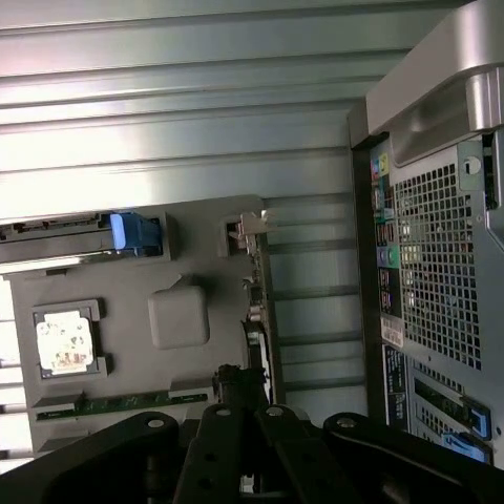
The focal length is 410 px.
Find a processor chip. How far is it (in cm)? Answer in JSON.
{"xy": [63, 333], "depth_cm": 33.4}
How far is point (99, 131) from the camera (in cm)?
35.2
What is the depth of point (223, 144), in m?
0.35
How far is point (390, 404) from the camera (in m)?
0.34
